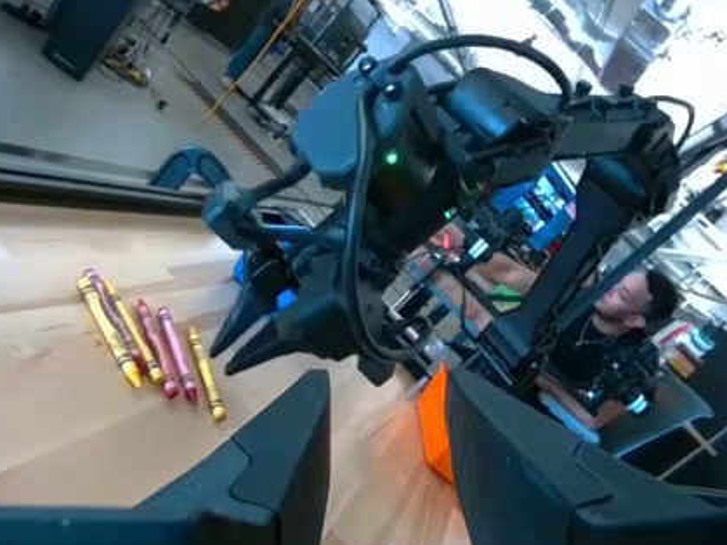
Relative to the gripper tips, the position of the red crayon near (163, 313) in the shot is higher.
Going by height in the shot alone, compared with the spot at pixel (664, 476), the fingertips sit higher.
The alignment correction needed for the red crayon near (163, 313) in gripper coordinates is 0.15 m to the left and 0.10 m down.
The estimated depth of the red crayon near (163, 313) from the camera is 0.42 m.
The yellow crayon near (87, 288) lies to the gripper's left.
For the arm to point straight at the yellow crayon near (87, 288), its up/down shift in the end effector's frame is 0.07 m down.
